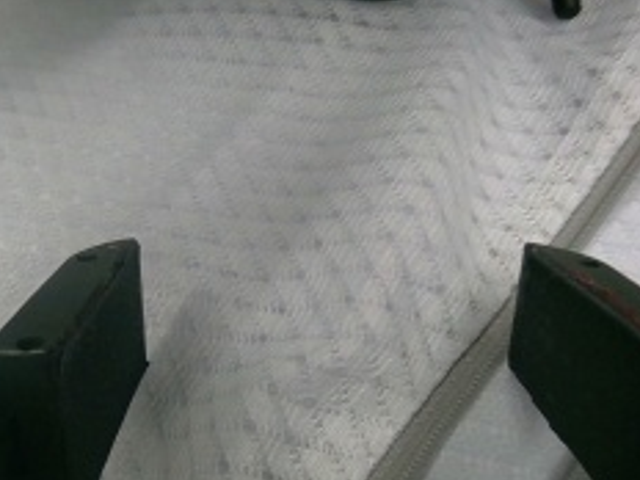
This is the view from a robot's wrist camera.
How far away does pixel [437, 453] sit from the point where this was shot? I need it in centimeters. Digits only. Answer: 13.4
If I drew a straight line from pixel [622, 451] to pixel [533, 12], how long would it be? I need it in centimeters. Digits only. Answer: 14.5
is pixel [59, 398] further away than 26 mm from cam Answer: Yes
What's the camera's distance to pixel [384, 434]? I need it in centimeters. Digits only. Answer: 13.3
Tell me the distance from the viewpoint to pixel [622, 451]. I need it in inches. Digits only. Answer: 3.3
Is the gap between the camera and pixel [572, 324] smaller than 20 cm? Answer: Yes
